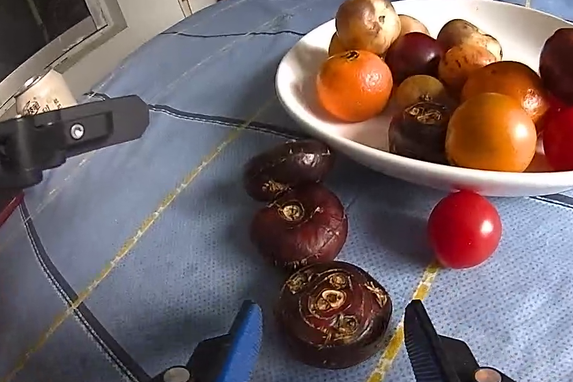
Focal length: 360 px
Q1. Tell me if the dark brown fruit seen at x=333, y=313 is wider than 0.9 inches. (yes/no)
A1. yes

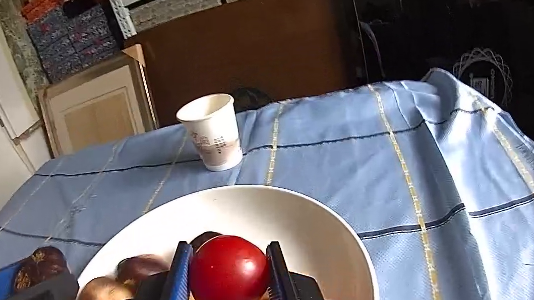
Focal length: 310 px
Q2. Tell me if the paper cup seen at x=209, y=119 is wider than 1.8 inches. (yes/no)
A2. yes

